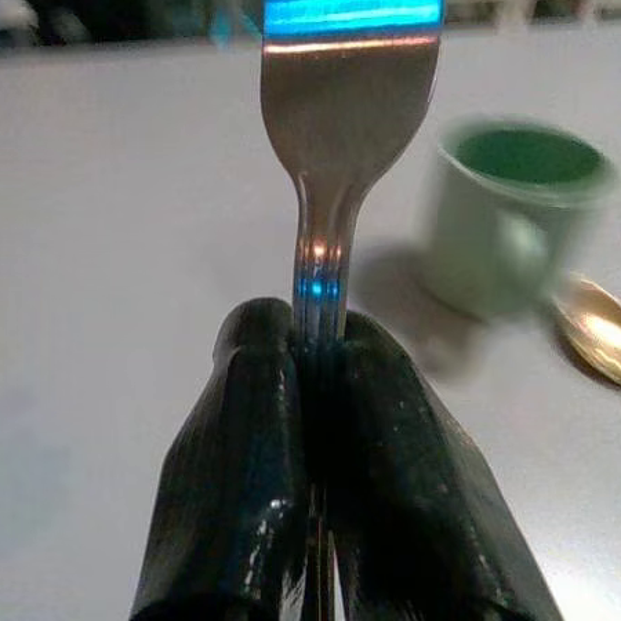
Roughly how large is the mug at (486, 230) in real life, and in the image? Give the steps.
True size ≈ 10.6 cm
Endpoints: (447, 302), (546, 125)
Size in pixels = √((546 - 447)² + (302 - 125)²) = 203 px
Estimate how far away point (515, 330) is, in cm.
27.8
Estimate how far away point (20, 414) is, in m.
0.237
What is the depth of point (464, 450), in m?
0.063
